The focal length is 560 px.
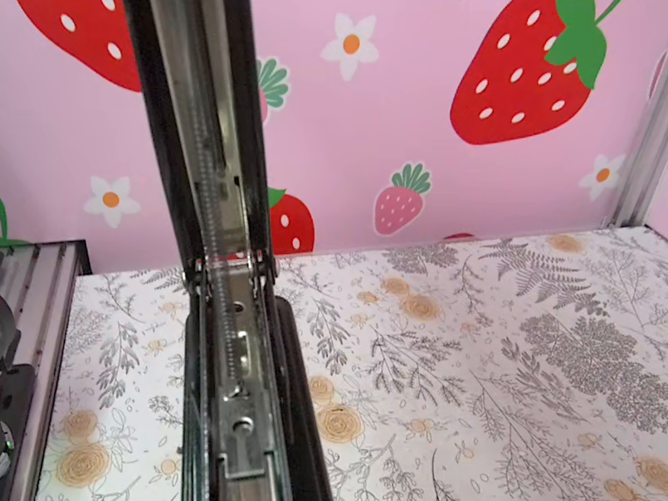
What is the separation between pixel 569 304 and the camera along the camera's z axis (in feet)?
2.039

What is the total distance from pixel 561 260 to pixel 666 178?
0.204 meters

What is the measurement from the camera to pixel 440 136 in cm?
71.3

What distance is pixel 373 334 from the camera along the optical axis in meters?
0.551

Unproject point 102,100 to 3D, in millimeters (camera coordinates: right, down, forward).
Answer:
(-250, -148, 582)

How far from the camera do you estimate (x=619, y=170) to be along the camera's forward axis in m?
0.817

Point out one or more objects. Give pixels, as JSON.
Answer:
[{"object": "stapler", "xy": [245, 438]}, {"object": "lid", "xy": [174, 34]}]

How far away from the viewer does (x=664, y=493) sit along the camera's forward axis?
16.89 inches

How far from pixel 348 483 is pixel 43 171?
0.458 metres

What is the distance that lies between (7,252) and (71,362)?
223mm

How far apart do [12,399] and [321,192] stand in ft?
1.355

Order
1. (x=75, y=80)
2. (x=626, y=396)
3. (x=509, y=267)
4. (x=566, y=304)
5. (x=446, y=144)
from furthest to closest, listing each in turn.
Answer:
(x=446, y=144)
(x=509, y=267)
(x=566, y=304)
(x=75, y=80)
(x=626, y=396)

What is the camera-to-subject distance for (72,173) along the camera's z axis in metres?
0.608

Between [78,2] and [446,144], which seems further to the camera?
[446,144]

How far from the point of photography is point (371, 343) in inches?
21.32

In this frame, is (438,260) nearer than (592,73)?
Yes

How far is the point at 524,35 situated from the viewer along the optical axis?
0.683 m

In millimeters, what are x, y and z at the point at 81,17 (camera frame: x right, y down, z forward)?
(-252, -214, 542)
